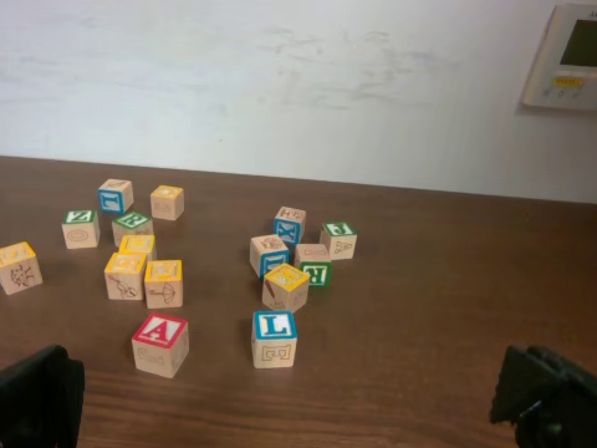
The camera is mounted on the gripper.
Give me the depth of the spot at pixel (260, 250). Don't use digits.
three hundred eighty-eight millimetres

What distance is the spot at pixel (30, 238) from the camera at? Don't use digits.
four hundred sixteen millimetres

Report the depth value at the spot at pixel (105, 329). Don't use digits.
three hundred nineteen millimetres

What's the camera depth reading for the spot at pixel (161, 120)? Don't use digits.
five hundred eighty-three millimetres

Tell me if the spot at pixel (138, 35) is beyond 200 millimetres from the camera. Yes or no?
yes

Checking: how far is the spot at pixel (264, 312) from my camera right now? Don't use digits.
three hundred ten millimetres

